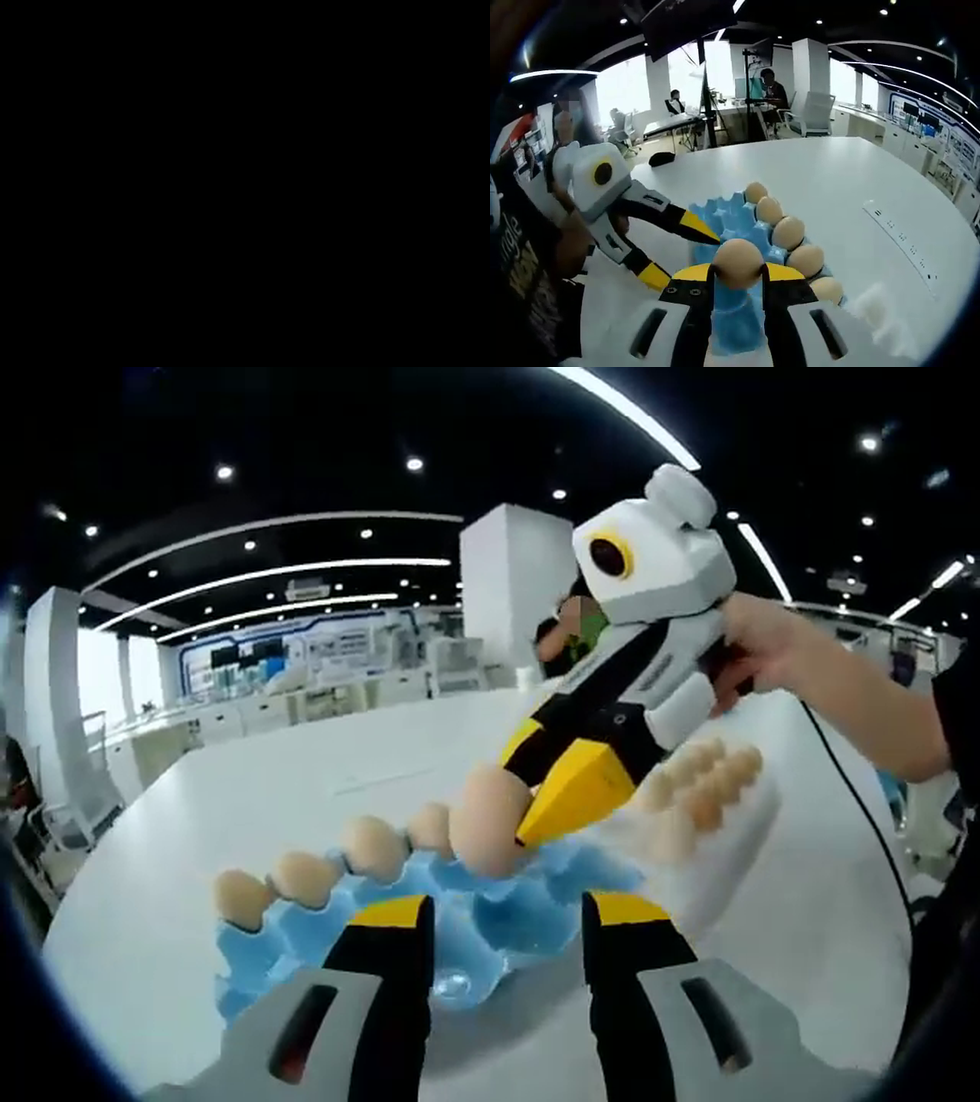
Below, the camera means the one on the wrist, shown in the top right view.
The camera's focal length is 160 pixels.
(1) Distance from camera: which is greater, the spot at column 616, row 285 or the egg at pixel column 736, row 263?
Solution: The spot at column 616, row 285
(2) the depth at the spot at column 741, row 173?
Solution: 42.0 cm
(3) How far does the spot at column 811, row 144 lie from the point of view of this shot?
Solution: 58.5 cm
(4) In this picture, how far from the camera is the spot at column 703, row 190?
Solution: 36.8 cm
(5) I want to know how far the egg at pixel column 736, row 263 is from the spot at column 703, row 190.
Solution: 27.8 cm
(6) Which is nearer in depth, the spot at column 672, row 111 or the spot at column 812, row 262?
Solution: The spot at column 812, row 262
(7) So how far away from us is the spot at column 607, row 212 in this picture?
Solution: 13.2 cm
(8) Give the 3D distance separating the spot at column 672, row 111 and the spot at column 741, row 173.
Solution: 214.0 cm
